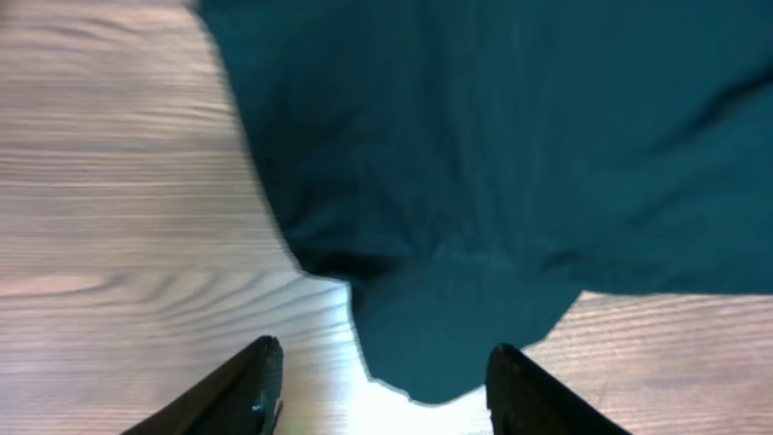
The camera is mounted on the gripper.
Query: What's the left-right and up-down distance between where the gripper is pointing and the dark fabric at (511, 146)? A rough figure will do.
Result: 74mm right and 8mm up
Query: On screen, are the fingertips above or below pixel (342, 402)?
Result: Above
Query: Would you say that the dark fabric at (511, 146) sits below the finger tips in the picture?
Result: No
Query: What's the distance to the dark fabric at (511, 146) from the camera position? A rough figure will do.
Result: Approximately 235mm
